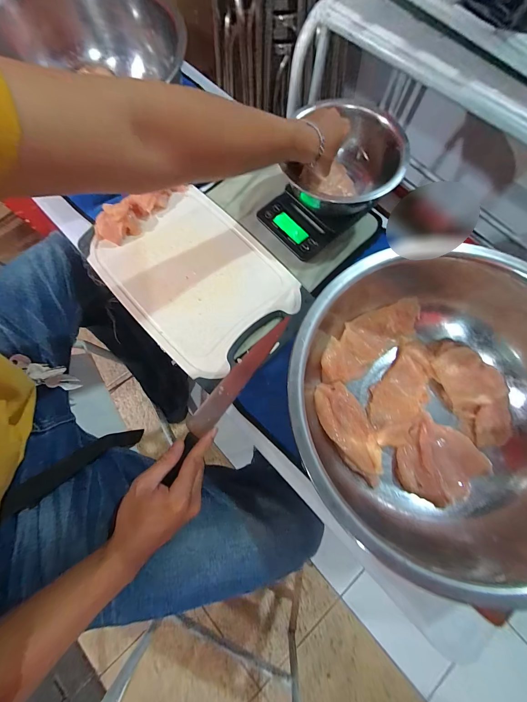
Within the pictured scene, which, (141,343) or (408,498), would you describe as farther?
(141,343)

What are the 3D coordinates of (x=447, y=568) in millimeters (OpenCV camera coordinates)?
(170, 202, 260)

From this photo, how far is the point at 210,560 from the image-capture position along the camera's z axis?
13.03 inches

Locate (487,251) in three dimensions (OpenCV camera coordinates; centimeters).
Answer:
(27.0, -12.0, 33.9)

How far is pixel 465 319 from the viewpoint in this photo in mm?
400

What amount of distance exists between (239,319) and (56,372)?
0.295 m

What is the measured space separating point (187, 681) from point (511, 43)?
1389 millimetres

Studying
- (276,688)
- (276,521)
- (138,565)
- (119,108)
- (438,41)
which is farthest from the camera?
(276,688)

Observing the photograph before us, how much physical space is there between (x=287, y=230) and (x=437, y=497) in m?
0.455

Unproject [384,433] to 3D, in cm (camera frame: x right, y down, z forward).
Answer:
(16.9, 11.4, 39.1)

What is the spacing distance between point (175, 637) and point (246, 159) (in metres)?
1.068

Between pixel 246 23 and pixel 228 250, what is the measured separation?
27.26 inches

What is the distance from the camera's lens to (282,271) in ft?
1.540

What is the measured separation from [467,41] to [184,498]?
70.5 centimetres

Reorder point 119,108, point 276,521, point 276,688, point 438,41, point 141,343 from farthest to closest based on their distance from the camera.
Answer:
point 276,688
point 141,343
point 438,41
point 276,521
point 119,108

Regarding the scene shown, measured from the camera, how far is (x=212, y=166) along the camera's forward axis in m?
0.287

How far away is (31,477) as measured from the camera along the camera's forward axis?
339 millimetres

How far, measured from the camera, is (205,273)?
47.0 cm

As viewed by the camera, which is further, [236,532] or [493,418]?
[493,418]

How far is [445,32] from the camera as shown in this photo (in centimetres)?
40.4

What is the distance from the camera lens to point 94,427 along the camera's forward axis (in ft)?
1.649

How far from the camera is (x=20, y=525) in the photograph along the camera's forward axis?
1.089ft

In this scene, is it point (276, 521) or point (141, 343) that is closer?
point (276, 521)
